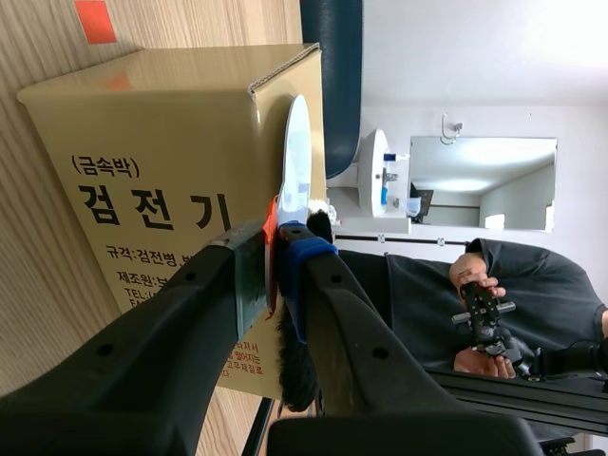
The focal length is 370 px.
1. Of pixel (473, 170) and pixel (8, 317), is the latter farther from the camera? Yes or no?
No.
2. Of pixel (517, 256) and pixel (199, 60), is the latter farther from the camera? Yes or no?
No.
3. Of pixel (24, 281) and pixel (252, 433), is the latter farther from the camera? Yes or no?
Yes.
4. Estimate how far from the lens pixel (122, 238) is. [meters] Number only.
0.175
